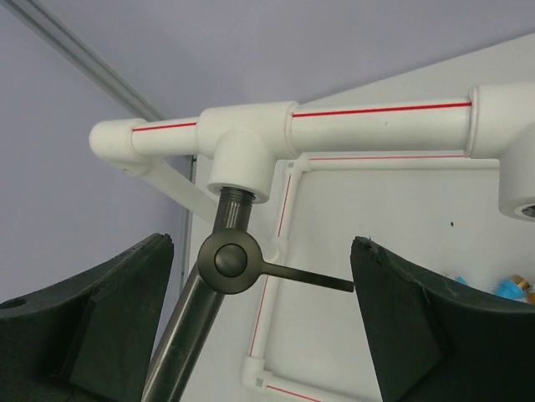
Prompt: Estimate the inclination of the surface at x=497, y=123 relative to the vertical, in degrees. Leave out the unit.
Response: 72

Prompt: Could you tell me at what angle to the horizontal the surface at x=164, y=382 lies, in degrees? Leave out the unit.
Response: 45

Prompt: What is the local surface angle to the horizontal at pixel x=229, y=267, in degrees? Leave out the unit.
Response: 25

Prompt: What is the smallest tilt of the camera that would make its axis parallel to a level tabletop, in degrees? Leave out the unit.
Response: 55

